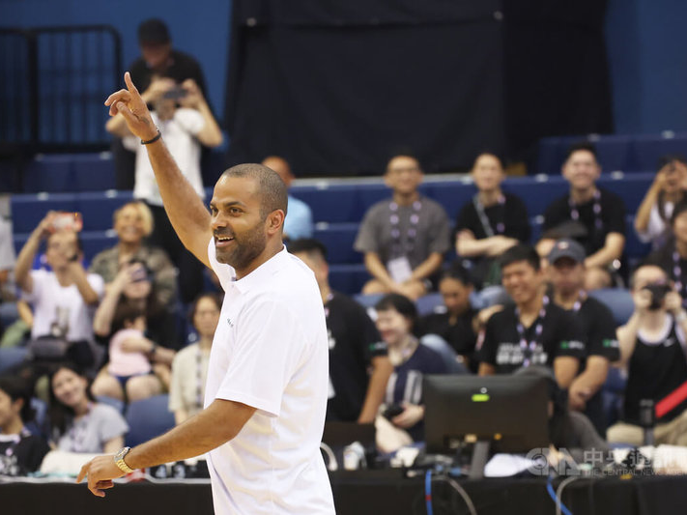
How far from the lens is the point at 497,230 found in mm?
17759

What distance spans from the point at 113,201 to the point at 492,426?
31.6 ft

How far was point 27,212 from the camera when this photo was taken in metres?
20.3

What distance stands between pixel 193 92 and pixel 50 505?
7.82 metres

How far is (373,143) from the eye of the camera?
22186 millimetres

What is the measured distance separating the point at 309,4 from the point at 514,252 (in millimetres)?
9310

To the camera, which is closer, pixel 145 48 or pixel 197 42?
pixel 145 48

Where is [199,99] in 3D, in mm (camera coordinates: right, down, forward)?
(-1129, -1242, 18413)

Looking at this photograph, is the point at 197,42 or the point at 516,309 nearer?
the point at 516,309

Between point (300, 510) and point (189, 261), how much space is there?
11367 millimetres

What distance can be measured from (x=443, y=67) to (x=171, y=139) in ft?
14.1

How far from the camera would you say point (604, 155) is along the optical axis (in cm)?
2191

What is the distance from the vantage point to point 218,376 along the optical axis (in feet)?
21.4

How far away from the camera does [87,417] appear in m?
13.9

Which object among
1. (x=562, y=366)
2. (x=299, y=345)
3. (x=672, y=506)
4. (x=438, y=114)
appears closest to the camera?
(x=299, y=345)

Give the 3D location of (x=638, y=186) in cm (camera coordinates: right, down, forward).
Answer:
(246, -59, 1960)

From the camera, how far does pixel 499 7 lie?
2166 cm

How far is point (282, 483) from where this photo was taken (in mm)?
6439

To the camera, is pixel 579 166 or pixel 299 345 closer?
pixel 299 345

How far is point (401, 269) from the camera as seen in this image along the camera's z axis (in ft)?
57.7

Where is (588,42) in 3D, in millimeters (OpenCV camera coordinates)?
(2459, -2150, 23517)

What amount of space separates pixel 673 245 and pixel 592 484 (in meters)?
5.96

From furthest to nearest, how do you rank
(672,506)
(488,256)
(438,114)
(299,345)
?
(438,114) → (488,256) → (672,506) → (299,345)
